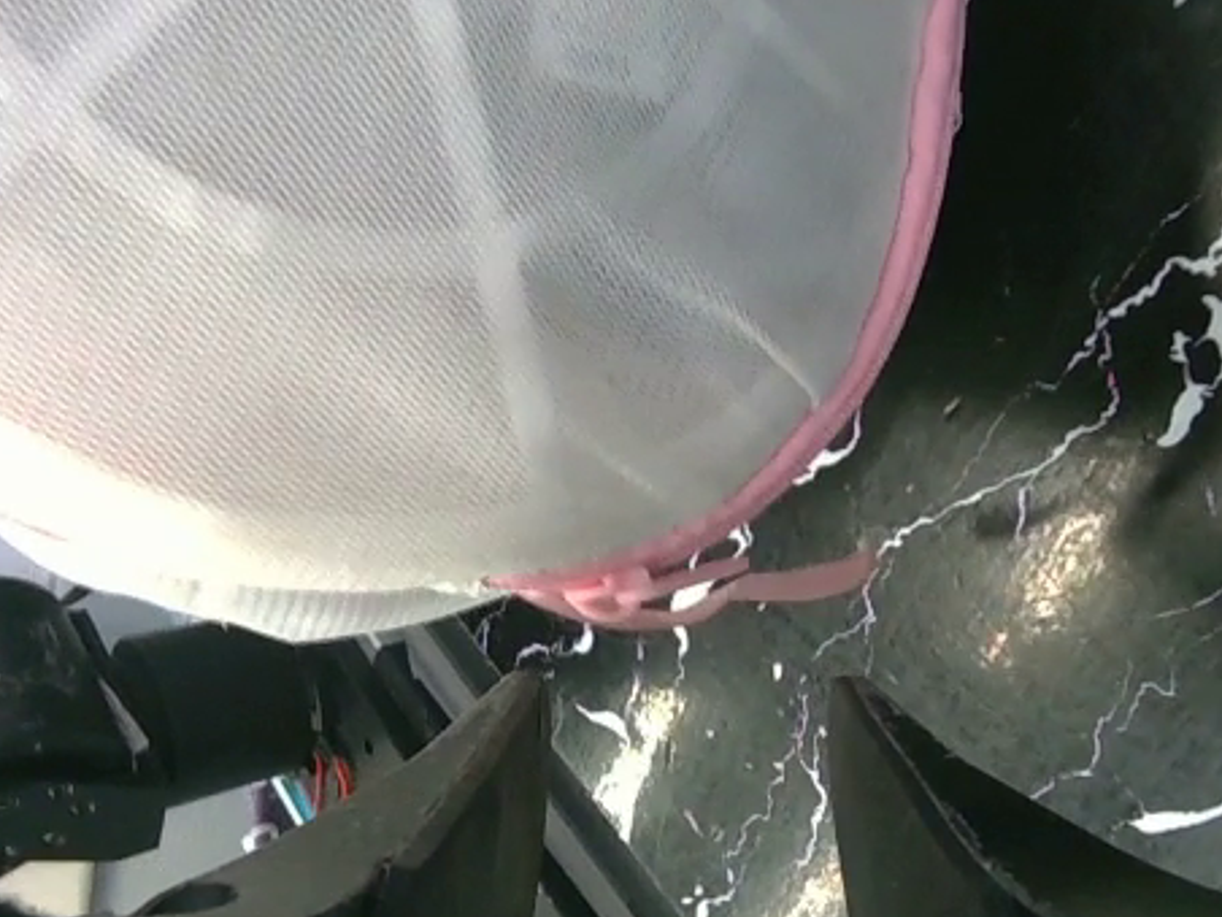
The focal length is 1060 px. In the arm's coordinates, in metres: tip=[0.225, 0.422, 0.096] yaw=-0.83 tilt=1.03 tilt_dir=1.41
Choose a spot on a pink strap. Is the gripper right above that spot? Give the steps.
Pink strap: pixel (615, 601)
Where the gripper would land: (981, 616)
Gap right in the picture ≈ -0.002 m
Gap up in the picture ≈ 0.014 m
Picture right, in the arm's axes = (cos(yaw), sin(yaw)) = (cos(-0.83), sin(-0.83)) = (0.675, -0.738)
Picture up, in the arm's axes = (-sin(yaw), cos(yaw)) = (0.738, 0.675)
Move = gap right × picture right + gap up × picture up = -0.002 × (0.675, -0.738) + 0.014 × (0.738, 0.675) = (0.009, 0.011) m
Target = tip + move = (0.225, 0.422) + (0.009, 0.011) = (0.234, 0.433) m
Distance to move = √(0.009² + 0.011²) = 0.014 m
Lined up (within 0.02 m)? 0.014 < 0.02, so yes
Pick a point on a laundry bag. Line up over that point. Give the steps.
Laundry bag: pixel (333, 263)
Where the gripper would land: (981, 616)
Gap right in the picture ≈ 0.006 m, after correcting for the viewing angle (in raw pixels, the point is left of the landing spot)
Gap up in the picture ≈ 0.054 m
Picture right, in the arm's axes = (cos(yaw), sin(yaw)) = (cos(-0.83), sin(-0.83)) = (0.675, -0.738)
Picture up, in the arm's axes = (-sin(yaw), cos(yaw)) = (0.738, 0.675)
Move = gap right × picture right + gap up × picture up = 0.006 × (0.675, -0.738) + 0.054 × (0.738, 0.675) = (0.044, 0.032) m
Target = tip + move = (0.225, 0.422) + (0.044, 0.032) = (0.269, 0.454) m
Distance to move = √(0.044² + 0.032²) = 0.054 m
Already lined up (within 0.02 m)? 0.054 ≥ 0.02, so no
